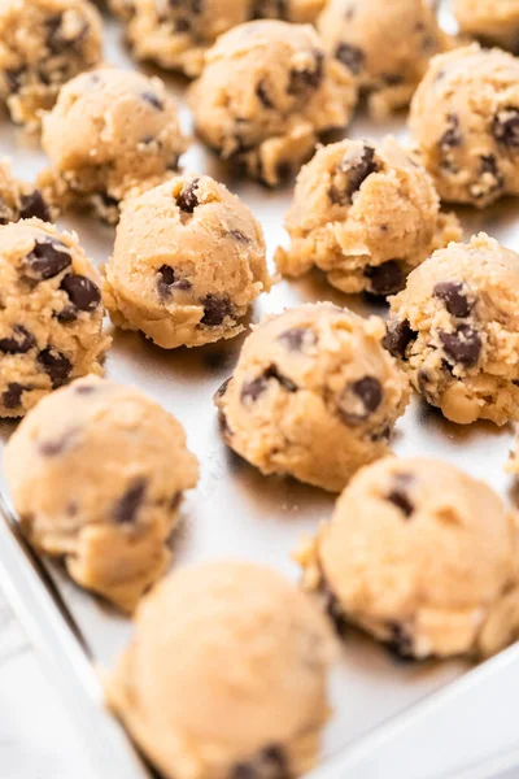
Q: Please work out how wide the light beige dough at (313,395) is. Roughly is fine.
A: 41 millimetres
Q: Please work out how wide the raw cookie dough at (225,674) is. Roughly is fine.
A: 39 millimetres
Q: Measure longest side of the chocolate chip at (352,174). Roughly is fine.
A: 16 millimetres
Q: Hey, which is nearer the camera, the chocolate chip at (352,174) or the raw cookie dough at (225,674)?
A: the raw cookie dough
